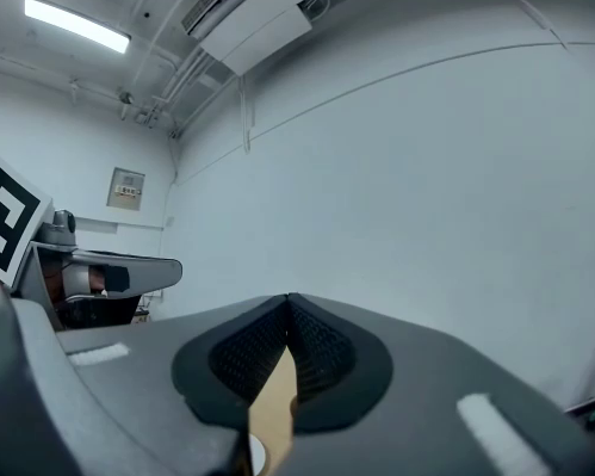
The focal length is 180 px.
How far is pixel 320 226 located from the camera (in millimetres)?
996

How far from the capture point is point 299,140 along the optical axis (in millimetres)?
1090

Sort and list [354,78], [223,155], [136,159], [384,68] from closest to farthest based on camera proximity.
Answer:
[384,68] → [354,78] → [223,155] → [136,159]

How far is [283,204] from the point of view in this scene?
3.753 feet

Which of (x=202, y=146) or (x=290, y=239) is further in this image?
(x=202, y=146)

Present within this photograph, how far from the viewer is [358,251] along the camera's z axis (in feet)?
2.88

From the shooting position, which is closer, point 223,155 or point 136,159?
point 223,155

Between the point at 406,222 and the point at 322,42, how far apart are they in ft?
5.30

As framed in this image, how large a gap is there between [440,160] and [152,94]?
3.08m

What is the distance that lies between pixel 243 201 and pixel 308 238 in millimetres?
648

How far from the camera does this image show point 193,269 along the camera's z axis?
69.45 inches

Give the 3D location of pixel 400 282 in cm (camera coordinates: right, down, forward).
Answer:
(46.5, 21.1, 76.8)

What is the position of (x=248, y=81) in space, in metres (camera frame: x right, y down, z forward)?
(-0.539, -1.694, 1.490)

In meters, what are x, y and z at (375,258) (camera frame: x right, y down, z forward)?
(0.368, 0.103, 0.833)

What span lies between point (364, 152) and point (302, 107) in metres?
0.61

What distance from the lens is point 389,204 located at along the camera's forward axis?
0.80 meters

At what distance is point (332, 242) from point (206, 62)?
2.12m

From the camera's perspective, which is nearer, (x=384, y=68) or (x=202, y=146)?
(x=384, y=68)

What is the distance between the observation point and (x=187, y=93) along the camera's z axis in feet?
5.34

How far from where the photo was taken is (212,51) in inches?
36.84

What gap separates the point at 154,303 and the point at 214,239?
1.68 m

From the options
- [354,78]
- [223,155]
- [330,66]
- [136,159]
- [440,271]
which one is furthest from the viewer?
[136,159]

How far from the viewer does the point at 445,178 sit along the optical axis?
2.123ft
